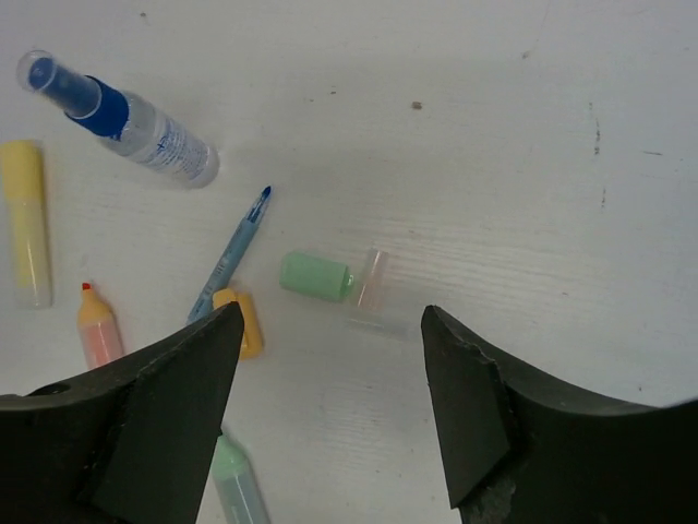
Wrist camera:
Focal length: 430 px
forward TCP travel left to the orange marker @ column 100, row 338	5.9 cm
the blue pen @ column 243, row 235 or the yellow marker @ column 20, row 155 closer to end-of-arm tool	the blue pen
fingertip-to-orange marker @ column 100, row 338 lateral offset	15.9 cm left
